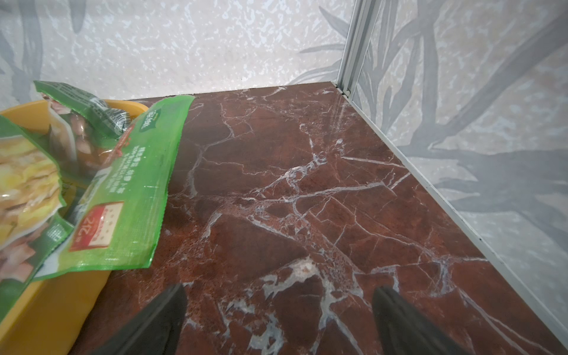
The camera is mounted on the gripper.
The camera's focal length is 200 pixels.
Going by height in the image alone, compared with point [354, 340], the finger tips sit higher.
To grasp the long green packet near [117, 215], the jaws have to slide left.
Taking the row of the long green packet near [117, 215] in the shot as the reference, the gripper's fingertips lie below it.
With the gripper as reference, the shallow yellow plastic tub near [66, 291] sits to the left.
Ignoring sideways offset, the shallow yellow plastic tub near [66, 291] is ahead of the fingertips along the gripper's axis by 0.02 m.
